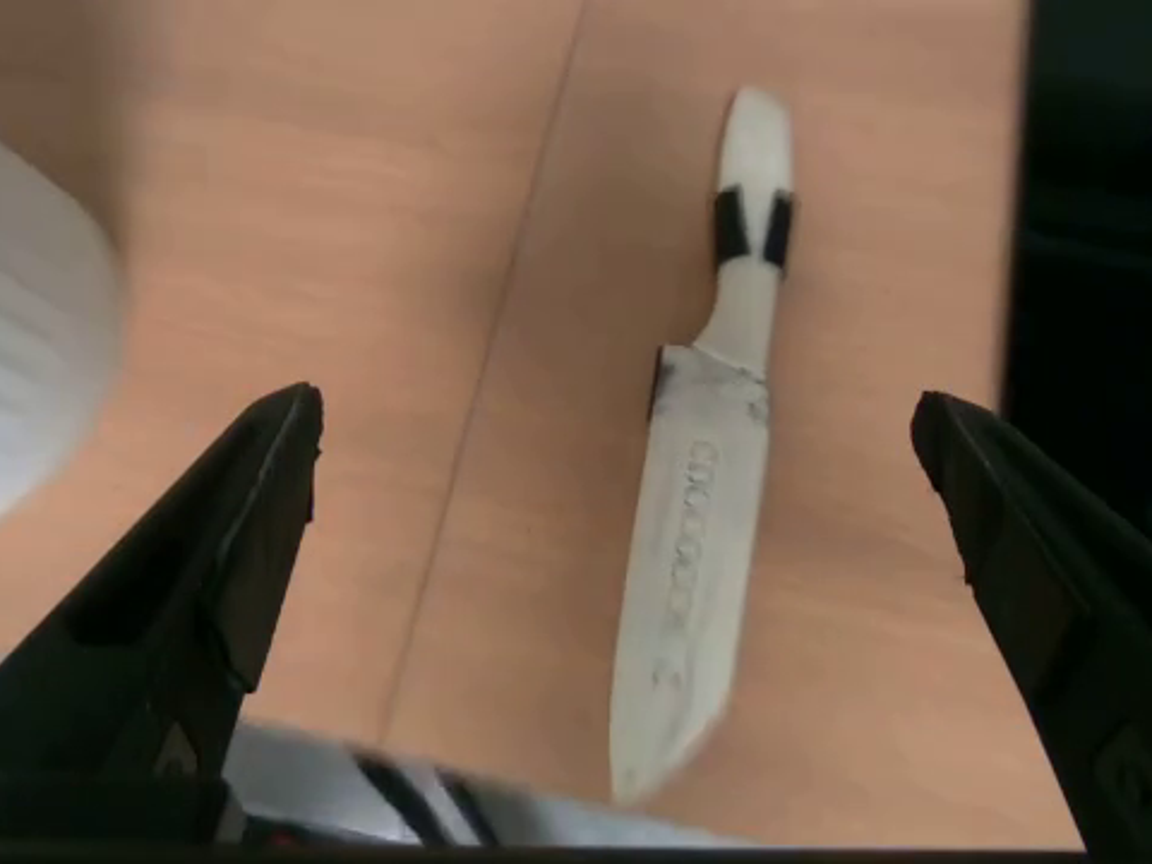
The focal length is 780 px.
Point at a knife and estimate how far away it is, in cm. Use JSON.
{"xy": [709, 481], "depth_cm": 28.6}
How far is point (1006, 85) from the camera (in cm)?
34.7
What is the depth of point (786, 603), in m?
0.29
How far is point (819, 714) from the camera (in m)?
0.28
